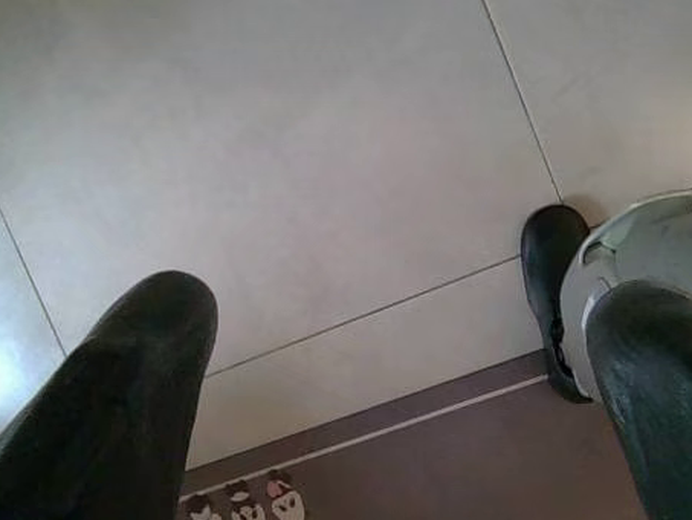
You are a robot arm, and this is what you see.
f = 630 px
[request] distance camera the surface at column 504, row 326
[reply] ~609mm.
[request] hey which is further back, the surface at column 81, row 355 or the surface at column 448, row 422
[reply] The surface at column 448, row 422.
[request] How far does the tiled floor at pixel column 251, row 121 lie from the point of view of this shot?
[reply] ~607mm.
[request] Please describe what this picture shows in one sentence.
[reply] The picture shows a downward view of a pale tiled floor and a brown mat decorated with cartoon faces, with two dark gripper fingers in the foreground and a black object beside a pale, curved object at the right.
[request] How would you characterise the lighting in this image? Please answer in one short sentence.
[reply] The lighting is rather dim, with a brighter patch at the left edge.
[request] How far are the surface at column 287, row 325 and the tiled floor at pixel column 251, row 121 from each other?
[reply] ~202mm.
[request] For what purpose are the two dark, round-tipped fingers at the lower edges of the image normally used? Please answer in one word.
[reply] Grasping
